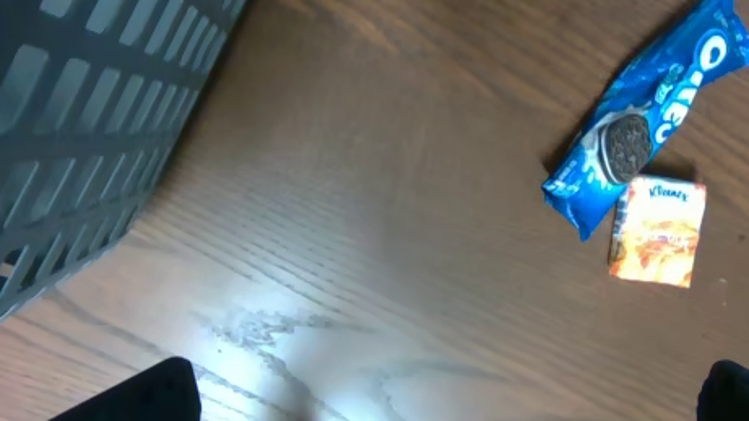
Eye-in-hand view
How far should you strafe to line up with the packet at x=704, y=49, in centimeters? Right by 16.7cm.
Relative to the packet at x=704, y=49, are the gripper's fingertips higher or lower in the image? Lower.
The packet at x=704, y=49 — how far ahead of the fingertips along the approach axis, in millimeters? Approx. 276mm.
